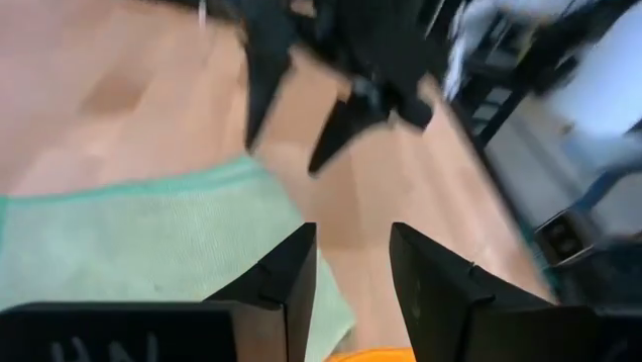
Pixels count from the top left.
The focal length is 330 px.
the spot at pixel (x=441, y=140) minus the spot at pixel (x=260, y=37) depth - 271 millimetres
the spot at pixel (x=596, y=238) minus the spot at pixel (x=483, y=281) depth - 233 millimetres
the spot at pixel (x=445, y=183) minus the spot at pixel (x=126, y=151) depth - 96 millimetres
the spot at pixel (x=236, y=66) distance from lens - 457 millimetres
